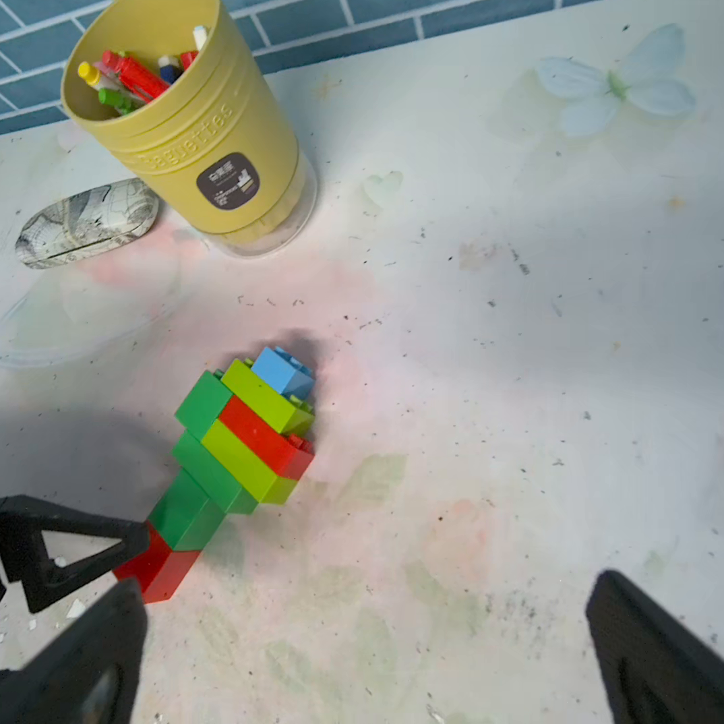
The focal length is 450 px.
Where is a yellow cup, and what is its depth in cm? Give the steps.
Position in the image: (207, 145)
Endpoints: (121, 163), (267, 84)
Span in pixels = sqrt((267 - 121)^2 + (163 - 84)^2) = 166 px
Physical span ≈ 11.0 cm
Distance = focal length * physical span / span in pixels = 450 * 11.0 / 166 = 29.8 cm
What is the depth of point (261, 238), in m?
0.384
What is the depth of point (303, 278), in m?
0.384
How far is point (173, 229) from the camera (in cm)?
45.7
